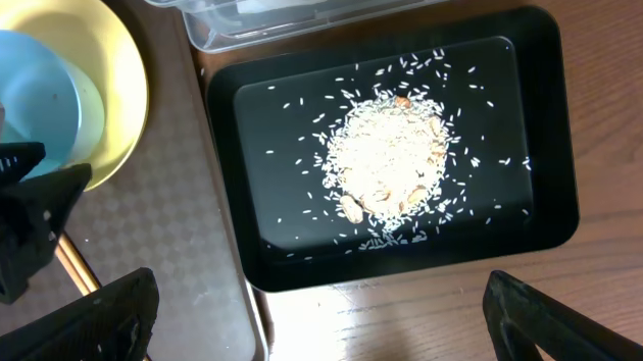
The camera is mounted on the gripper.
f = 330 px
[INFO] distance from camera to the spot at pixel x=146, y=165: 30.1 centimeters
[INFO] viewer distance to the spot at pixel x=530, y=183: 29.5 centimeters
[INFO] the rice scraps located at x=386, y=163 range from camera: 29.3 centimeters
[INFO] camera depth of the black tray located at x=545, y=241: 27.4 centimeters
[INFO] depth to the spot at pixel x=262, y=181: 30.1 centimeters
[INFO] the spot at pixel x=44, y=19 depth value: 28.6 centimeters
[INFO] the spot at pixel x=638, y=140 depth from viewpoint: 29.2 centimeters
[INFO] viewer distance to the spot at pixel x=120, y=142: 29.5 centimeters
